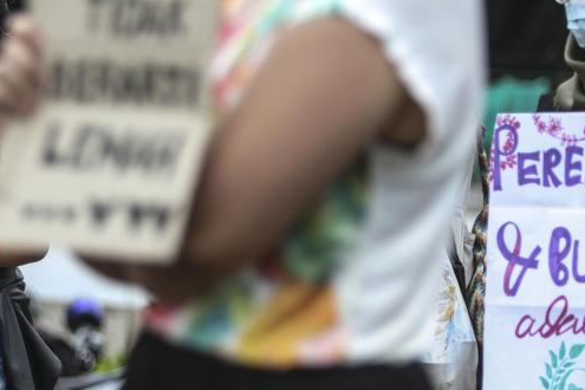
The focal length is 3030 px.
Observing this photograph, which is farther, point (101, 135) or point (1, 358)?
point (1, 358)

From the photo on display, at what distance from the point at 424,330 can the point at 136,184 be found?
1.90 feet

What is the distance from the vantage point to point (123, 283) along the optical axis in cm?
401

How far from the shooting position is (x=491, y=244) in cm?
751

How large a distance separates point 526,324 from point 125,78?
3868mm

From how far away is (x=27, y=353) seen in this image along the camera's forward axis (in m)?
7.18

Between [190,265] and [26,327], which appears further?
[26,327]

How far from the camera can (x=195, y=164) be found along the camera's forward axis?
132 inches

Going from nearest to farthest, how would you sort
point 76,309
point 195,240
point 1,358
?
point 195,240 < point 1,358 < point 76,309

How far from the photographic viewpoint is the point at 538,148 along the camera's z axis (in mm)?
7470

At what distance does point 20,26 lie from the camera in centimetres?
363

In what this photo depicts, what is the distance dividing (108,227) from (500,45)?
36819 mm

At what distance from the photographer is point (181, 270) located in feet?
11.8

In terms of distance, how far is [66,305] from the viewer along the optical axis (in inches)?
960

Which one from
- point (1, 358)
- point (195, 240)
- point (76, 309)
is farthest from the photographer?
point (76, 309)

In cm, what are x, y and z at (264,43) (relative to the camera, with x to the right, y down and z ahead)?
(-3, -18, 360)

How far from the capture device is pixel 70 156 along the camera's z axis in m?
3.52

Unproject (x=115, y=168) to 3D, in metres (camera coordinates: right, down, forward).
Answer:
(-0.20, -0.03, 3.46)

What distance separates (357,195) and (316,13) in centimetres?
25

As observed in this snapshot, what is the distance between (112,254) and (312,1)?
0.39 meters

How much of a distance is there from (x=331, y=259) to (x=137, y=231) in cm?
30

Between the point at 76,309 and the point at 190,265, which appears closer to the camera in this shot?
the point at 190,265

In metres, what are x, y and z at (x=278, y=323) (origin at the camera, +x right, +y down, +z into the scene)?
(-0.02, 0.15, 3.60)
